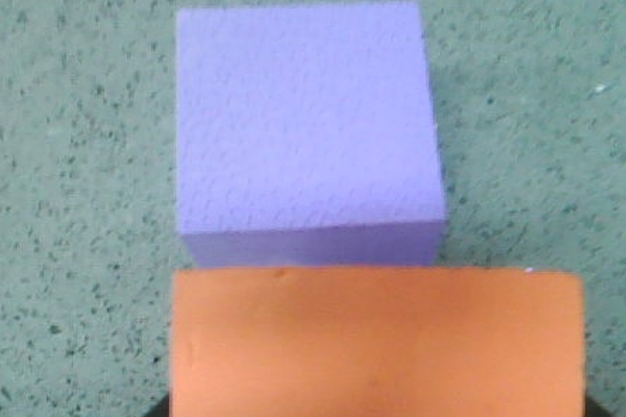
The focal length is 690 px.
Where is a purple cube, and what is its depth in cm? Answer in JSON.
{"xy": [308, 142], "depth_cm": 16.1}
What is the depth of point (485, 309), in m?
0.098
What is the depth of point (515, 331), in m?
0.098
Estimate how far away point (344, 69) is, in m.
0.168
